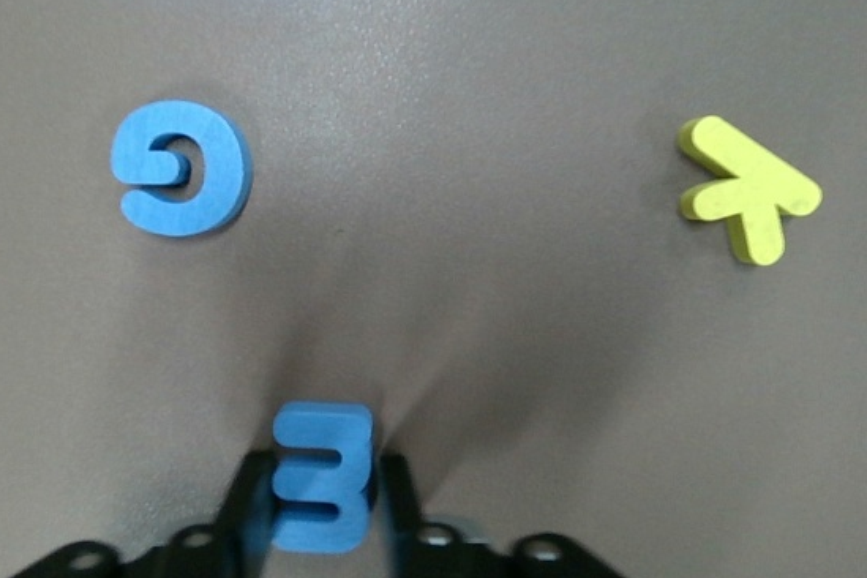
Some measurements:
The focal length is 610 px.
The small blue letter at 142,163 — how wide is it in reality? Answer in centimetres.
Roughly 3.0 cm
